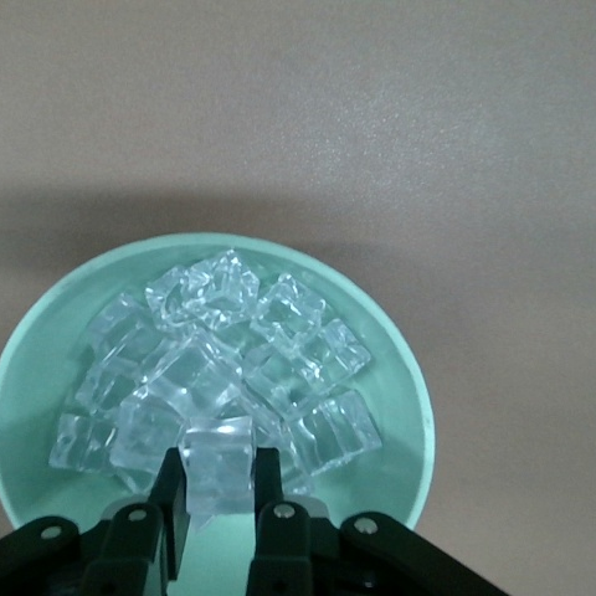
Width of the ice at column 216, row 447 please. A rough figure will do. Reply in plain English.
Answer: I'd say 2 centimeters.
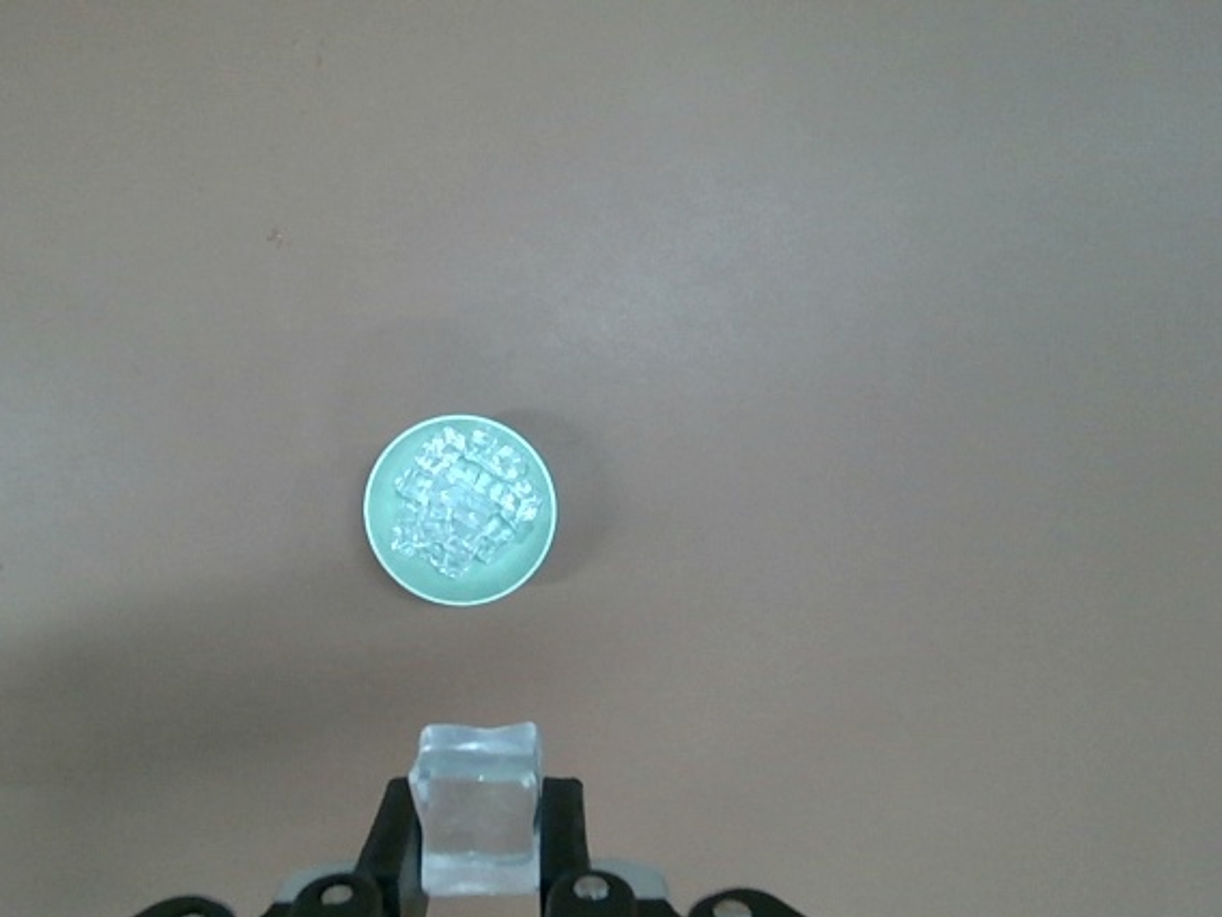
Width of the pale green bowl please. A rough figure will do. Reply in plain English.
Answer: I'd say 14 centimeters.
